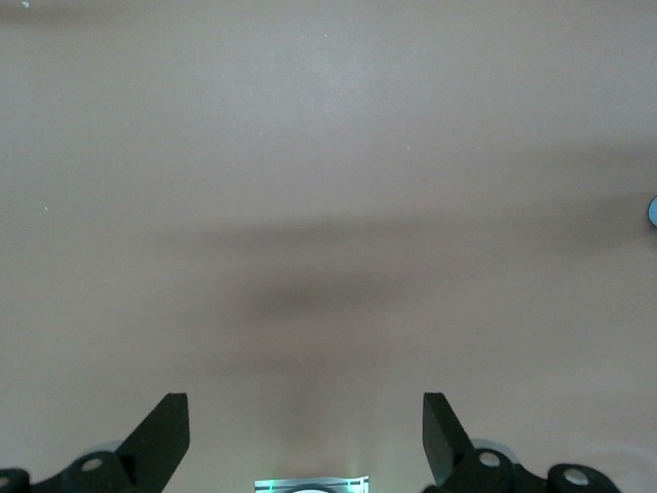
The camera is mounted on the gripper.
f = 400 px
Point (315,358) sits 61 cm from the camera.
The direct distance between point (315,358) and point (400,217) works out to 25 cm.
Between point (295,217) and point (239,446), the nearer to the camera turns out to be point (295,217).
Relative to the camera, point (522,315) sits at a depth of 61 cm.
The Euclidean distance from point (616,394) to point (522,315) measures 23 cm.
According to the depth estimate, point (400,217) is 56 cm from the camera.
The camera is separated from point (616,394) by 65 cm.
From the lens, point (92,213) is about 54 cm away.
